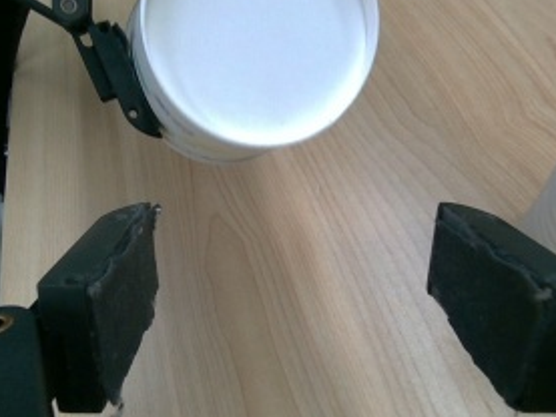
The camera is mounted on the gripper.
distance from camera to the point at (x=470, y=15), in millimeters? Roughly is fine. I'd say 293 millimeters.
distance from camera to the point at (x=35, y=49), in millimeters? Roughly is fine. I'd say 355 millimeters.
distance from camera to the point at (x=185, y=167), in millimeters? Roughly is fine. I'd say 259 millimeters.
